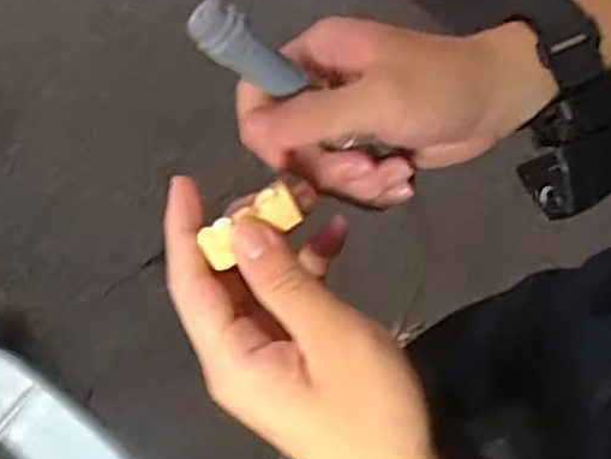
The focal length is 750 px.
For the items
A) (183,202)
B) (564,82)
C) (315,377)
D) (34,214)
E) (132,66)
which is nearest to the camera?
(315,377)

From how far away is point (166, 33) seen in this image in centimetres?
129.8

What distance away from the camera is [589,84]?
34.0 centimetres

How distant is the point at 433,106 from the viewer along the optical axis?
0.32m

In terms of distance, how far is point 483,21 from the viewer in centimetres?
126.6

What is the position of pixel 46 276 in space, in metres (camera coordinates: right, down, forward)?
(-0.378, 0.069, 1.070)

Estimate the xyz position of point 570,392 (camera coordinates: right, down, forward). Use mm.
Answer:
(137, 84, 390)

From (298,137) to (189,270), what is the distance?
70 mm

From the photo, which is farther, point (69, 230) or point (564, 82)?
point (69, 230)

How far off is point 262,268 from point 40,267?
871mm

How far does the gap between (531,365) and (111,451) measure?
25.6 centimetres

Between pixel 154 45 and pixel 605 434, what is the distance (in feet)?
3.62

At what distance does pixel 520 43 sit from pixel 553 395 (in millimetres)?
182

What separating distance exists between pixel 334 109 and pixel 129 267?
0.83 metres

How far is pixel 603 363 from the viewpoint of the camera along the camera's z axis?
1.260ft

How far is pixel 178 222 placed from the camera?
0.29 m

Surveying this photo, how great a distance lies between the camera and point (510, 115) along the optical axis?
348 mm

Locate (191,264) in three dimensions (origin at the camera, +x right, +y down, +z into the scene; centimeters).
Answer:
(-4.4, 1.4, 28.9)

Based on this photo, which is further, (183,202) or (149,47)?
(149,47)

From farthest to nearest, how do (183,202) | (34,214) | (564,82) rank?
(34,214)
(564,82)
(183,202)

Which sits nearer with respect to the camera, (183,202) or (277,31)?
(183,202)

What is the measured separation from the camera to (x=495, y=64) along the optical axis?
32.4 centimetres

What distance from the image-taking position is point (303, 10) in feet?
4.27
